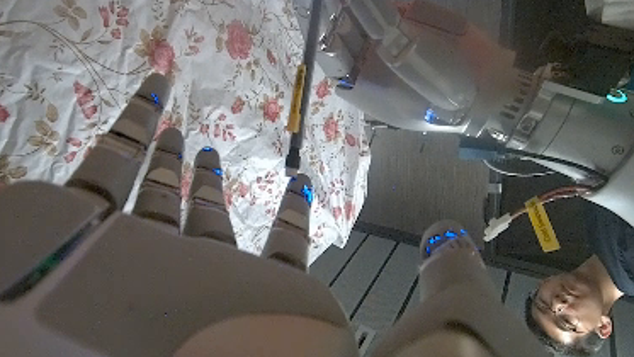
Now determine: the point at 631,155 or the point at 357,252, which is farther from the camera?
point at 357,252
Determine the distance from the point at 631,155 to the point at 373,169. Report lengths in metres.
2.15
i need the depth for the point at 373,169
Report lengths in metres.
2.41
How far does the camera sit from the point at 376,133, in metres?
2.29
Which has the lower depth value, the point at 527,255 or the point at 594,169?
point at 594,169
